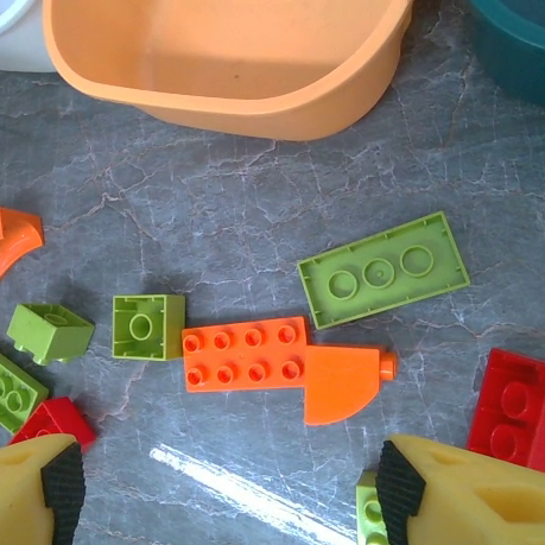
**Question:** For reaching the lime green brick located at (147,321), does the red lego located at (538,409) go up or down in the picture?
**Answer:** up

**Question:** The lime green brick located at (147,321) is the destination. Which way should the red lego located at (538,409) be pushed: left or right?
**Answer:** left

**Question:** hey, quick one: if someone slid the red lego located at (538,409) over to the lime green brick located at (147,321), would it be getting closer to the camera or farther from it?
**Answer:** farther

